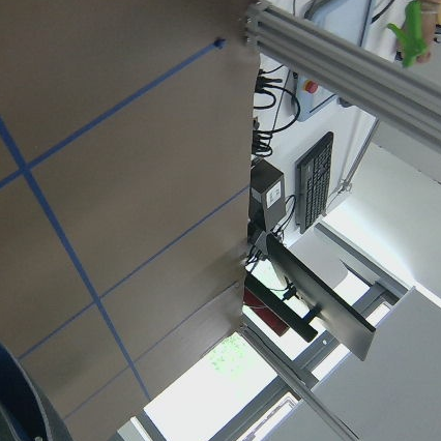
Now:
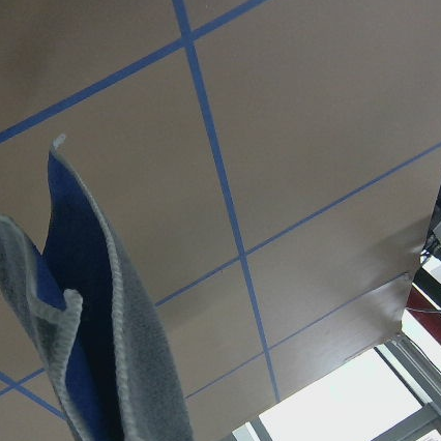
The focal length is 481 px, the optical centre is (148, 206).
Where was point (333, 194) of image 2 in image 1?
[164, 241]
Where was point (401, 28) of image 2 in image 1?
[191, 127]
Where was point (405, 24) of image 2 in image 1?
[194, 125]
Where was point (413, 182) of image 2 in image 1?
[226, 220]
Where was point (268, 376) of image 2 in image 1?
[137, 383]
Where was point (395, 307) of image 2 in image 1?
[235, 307]
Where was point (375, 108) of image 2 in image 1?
[183, 179]
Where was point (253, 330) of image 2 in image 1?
[116, 352]
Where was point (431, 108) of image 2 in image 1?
[227, 170]
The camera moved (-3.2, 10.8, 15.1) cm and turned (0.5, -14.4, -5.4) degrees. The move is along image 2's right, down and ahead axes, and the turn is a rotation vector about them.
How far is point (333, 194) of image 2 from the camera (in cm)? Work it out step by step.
Same point in image 1: (164, 241)
Lens distortion: small
With the camera's turn undone = (164, 241) rotated by (-0.5, 14.4, 5.4) degrees = (285, 254)
Disparity in y = 254 - 194 = 60 px
Pixels from centre = 254 - 206 = 48 px
Depth = (focal length * move down - pixels from centre * move ahead) / disparity = (481 * 10.8 - 48 * 15.1) / 60 = (5194.8 - 724.8) / 60 = 4470 / 60 = 74.5 cm
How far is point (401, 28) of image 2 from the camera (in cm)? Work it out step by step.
Same point in image 1: (191, 127)
Lens distortion: small
With the camera's turn undone = (191, 127) rotated by (-0.5, 14.4, 5.4) degrees = (326, 137)
Disparity in y = 137 - 28 = 109 px
Pixels from centre = 137 - 206 = -69 px
Depth = (focal length * move down - pixels from centre * move ahead) / disparity = (481 * 10.8 - (-69) * 15.1) / 109 = (5194.8 - (-1041.9)) / 109 = 6236.7 / 109 = 57.2 cm
